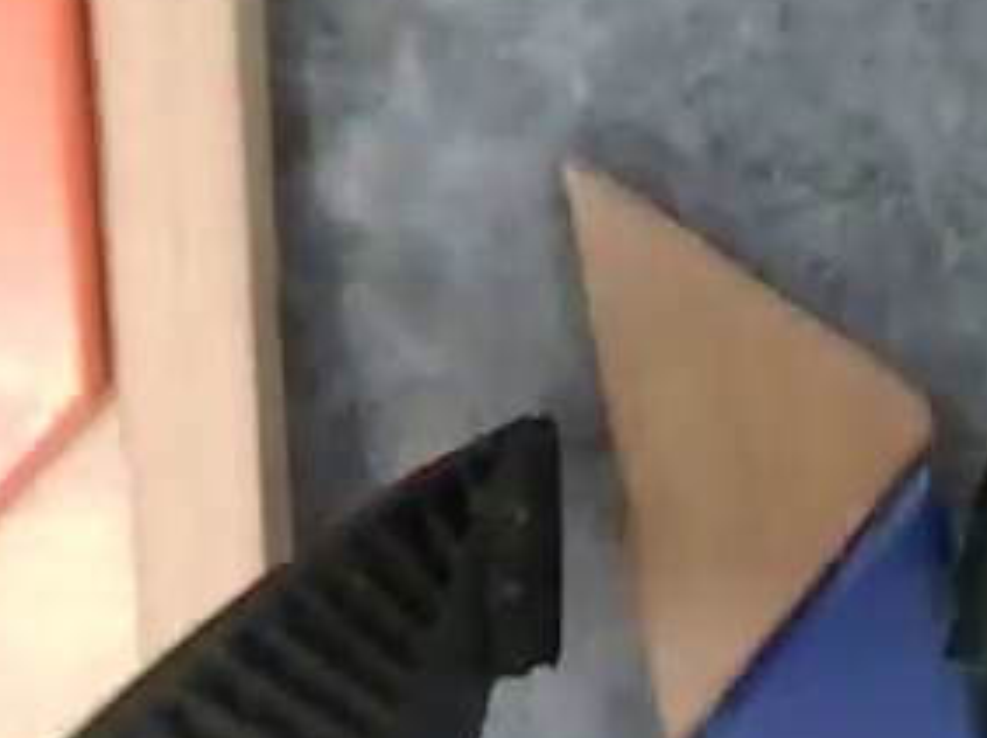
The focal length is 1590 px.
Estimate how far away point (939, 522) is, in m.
0.119
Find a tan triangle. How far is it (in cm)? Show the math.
Location: (722, 382)
Opposite edges: (621, 458), (928, 406)
Apparent size = √((928 − 621)² + (458 − 406)²) = 311 px
Physical size ≈ 2.3 cm
Distance = focal length × physical size ÷ apparent size = 1590 × 2.3 ÷ 311 = 11.8 cm
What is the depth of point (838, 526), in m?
0.120
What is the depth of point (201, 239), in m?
0.111
